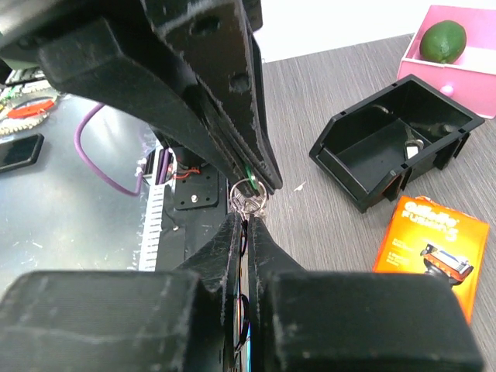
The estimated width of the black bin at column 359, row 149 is one hundred twenty-five millimetres.
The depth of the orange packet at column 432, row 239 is three hundred fifty-four millimetres.
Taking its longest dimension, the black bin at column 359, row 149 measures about one hundred eighty-one millimetres.
